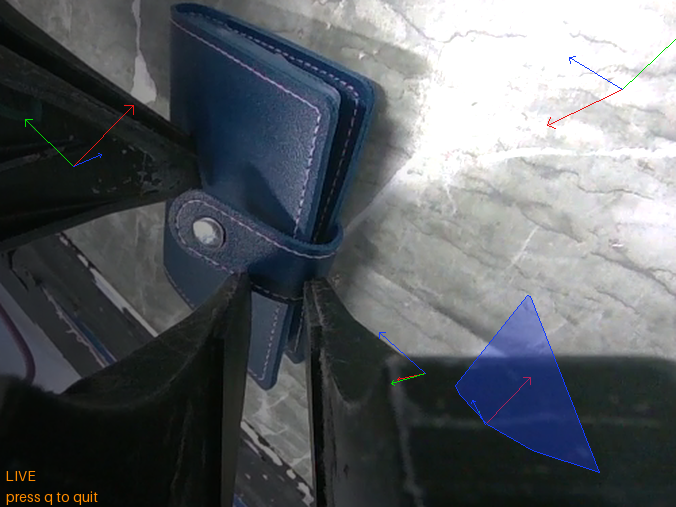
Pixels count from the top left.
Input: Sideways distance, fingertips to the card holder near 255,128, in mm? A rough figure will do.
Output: 9 millimetres left
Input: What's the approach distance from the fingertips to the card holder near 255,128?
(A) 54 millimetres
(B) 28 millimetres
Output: (B) 28 millimetres
